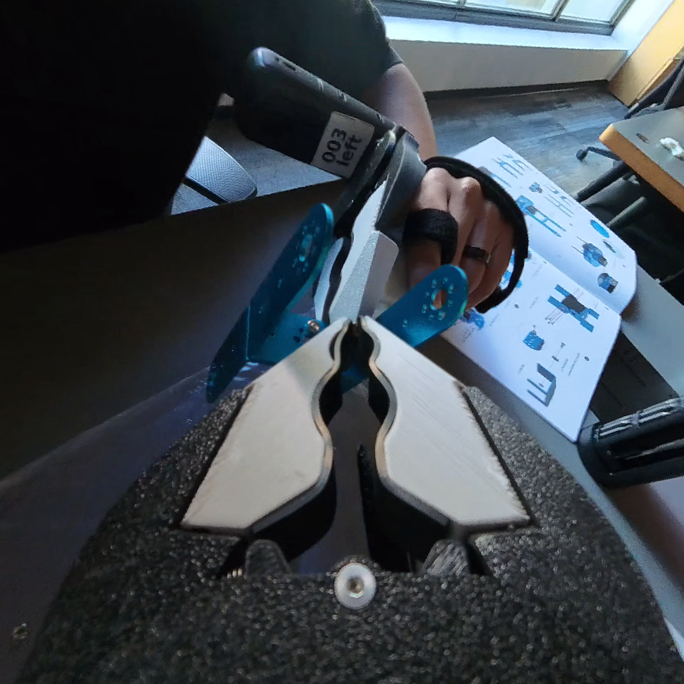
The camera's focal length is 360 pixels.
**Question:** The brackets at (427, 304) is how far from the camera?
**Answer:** 14cm

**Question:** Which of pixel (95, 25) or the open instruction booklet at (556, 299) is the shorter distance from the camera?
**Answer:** pixel (95, 25)

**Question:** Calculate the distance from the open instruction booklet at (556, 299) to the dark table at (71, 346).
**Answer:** 45cm

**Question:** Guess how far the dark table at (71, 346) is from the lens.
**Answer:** 24cm

